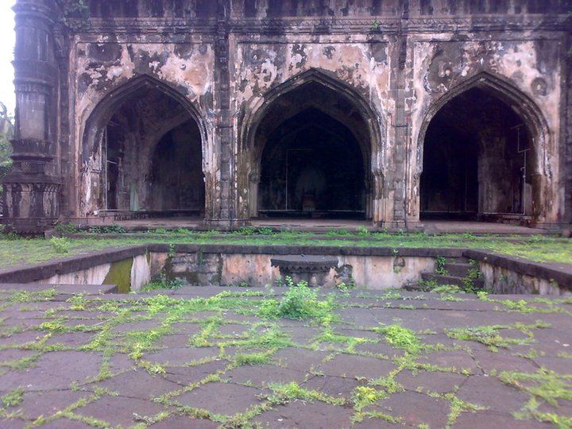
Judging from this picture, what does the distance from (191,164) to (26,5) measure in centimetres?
751

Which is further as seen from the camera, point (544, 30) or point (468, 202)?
point (468, 202)

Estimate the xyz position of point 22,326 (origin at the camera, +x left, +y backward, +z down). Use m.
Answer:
(1.83, -2.93, 0.78)

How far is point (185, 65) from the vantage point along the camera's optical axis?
10.3 metres

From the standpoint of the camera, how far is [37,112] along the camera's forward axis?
9.71m

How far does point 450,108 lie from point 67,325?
511 inches

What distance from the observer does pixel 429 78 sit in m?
10.1

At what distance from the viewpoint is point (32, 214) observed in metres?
9.52

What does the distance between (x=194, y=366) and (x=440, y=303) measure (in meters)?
2.46

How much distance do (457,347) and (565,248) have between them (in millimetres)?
6504

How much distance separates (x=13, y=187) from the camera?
9414mm

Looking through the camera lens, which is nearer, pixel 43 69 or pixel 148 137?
pixel 43 69

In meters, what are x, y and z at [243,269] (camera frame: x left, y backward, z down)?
(0.78, -7.67, 1.01)

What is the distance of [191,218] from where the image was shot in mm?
14430

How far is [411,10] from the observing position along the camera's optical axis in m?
10.1

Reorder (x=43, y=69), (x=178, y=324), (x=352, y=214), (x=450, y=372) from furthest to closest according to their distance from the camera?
(x=352, y=214) > (x=43, y=69) > (x=178, y=324) > (x=450, y=372)

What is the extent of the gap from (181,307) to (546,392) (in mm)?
2645

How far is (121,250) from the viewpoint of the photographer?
6.66 metres

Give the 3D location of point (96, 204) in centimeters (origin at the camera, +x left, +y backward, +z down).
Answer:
(497, -1102, -26)

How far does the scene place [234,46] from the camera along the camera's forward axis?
10.3m

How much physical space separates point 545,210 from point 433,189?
598 centimetres

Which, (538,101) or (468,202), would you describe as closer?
(538,101)

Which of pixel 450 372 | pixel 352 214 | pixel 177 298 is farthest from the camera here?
pixel 352 214
